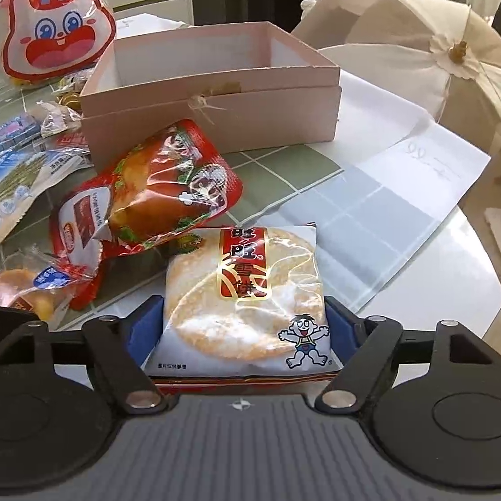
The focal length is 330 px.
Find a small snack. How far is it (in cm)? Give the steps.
Position in the image: (243, 309)
Edge pixels: (164, 304), (323, 300)
Size in the image = √((323 − 164)² + (304 − 300)²) = 159 px
Real size ≈ 6.4 cm
Depth = focal length × real size ÷ size in the image = 330 × 6.4 ÷ 159 = 13.3 cm
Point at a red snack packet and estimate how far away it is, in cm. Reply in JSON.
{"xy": [174, 182], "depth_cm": 17.9}
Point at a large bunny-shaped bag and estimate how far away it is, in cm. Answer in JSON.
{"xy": [58, 26], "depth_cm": 38.7}
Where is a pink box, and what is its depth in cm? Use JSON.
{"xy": [255, 88], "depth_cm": 22.6}
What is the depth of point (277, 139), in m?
0.260
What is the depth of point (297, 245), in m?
0.148
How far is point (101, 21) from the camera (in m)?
0.440
